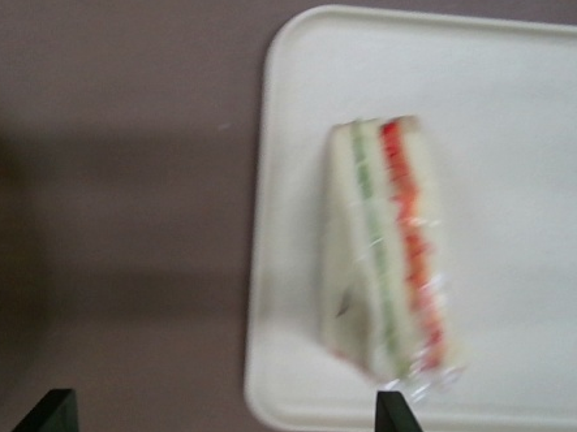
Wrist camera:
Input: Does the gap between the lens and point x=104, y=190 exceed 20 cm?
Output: Yes.
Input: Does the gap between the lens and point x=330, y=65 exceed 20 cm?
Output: Yes.
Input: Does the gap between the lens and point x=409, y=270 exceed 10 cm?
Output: Yes.
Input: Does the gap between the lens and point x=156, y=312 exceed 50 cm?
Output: No.
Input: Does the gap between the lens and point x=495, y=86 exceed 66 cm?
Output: No.
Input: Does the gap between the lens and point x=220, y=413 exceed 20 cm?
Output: Yes.
